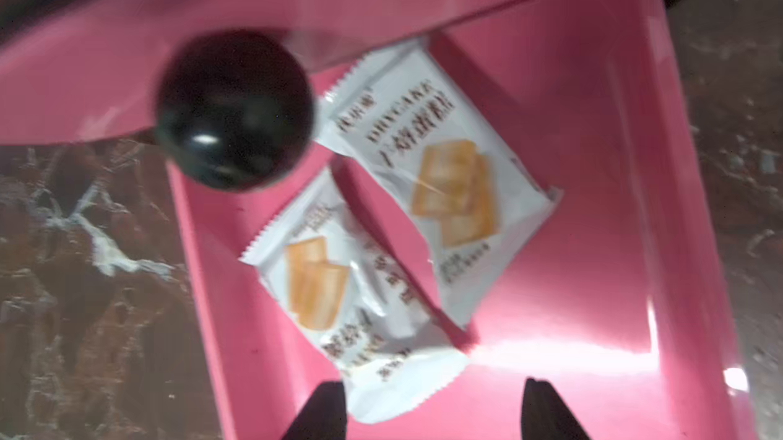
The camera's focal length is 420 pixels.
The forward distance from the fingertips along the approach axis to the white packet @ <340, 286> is 5 cm.
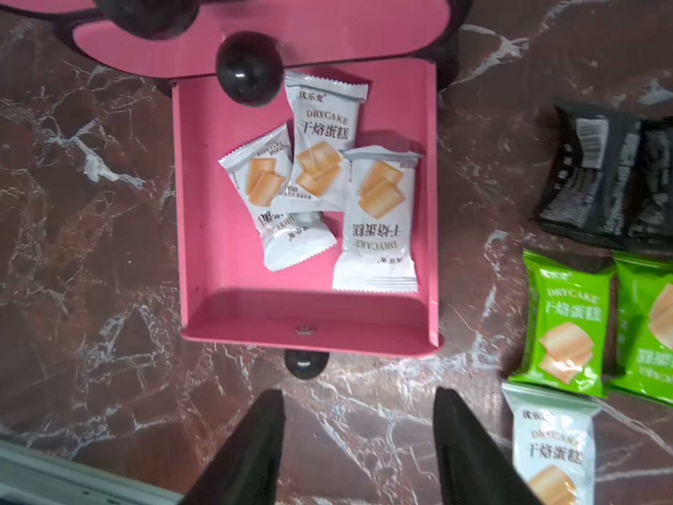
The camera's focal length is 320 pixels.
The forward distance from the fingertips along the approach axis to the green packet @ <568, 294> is 9 cm.
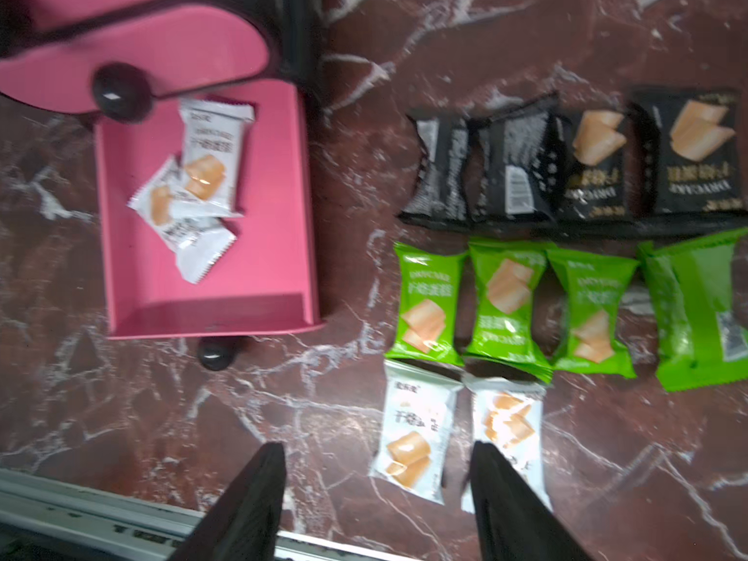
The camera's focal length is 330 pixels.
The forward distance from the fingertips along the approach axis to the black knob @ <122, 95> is 14 cm.
